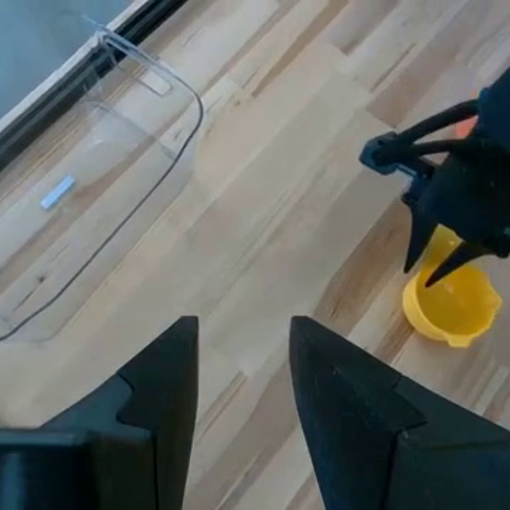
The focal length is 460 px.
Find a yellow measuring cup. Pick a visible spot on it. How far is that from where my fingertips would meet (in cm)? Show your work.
Where the fingertips would meet: pixel (250, 339), depth ≈ 11.0 cm
Yellow measuring cup: pixel (449, 309), depth ≈ 41.2 cm
Forward = object depth - fingertip depth = 41.2 - 11.0 = 30.2 cm
Right of the fingertips ≈ 20.8 cm
Down from the fingertips ≈ 2.7 cm
Total distance = √(forward² + right² + down²) = √(30.2² + 20.8² + 2.7²) = 36.8 cm
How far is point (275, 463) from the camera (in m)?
0.390
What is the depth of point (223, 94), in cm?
49.0
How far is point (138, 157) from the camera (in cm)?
46.7
